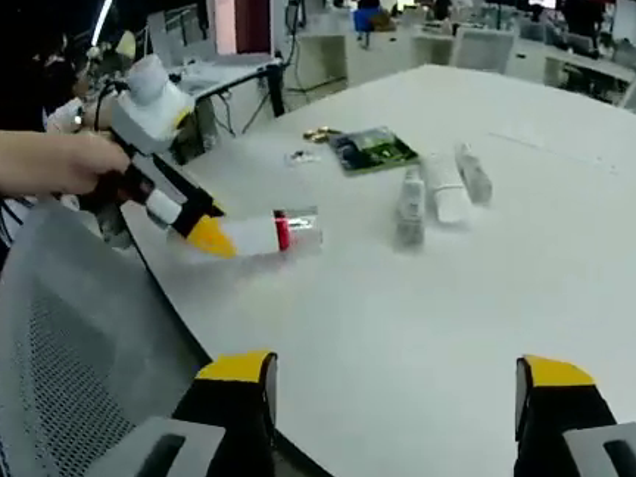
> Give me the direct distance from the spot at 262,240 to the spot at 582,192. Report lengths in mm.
441 millimeters
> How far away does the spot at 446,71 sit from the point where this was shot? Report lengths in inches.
37.4 inches
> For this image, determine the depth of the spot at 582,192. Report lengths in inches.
12.9 inches
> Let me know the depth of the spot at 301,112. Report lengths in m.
0.726 meters
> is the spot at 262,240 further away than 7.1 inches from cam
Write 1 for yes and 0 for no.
1
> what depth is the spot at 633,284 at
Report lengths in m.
0.199 meters
